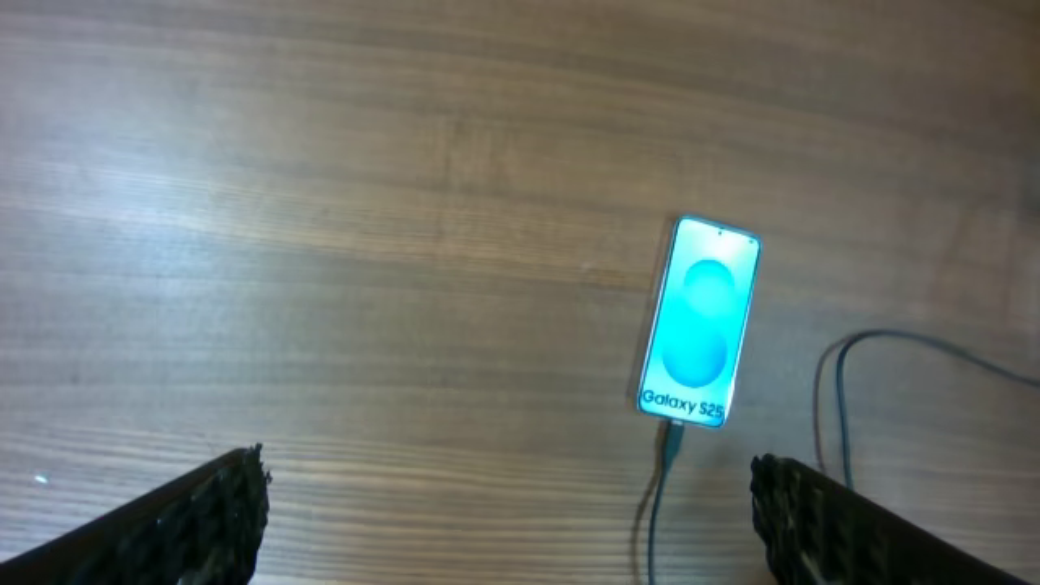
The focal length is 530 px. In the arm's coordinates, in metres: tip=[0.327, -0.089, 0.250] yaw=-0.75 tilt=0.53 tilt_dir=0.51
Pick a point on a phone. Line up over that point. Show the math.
Phone: pixel (699, 322)
Going straight down, the gripper lands at: (449, 359)
Gap right in the picture ≈ 0.180 m
Gap up in the picture ≈ 0.027 m
Picture right, in the arm's axes = (cos(yaw), sin(yaw)) = (cos(-0.75), sin(-0.75)) = (0.732, -0.682)
Picture up, in the arm's axes = (-sin(yaw), cos(yaw)) = (0.682, 0.732)
Move = gap right × picture right + gap up × picture up = 0.180 × (0.732, -0.682) + 0.027 × (0.682, 0.732) = (0.150, -0.103) m
New position = tip + move = (0.327, -0.089) + (0.150, -0.103) = (0.477, -0.192) m
Length of the move = √(0.150² + (-0.103)²) = 0.182 m
Lined up before the move (within 0.02 m)? 0.182 ≥ 0.02, so no
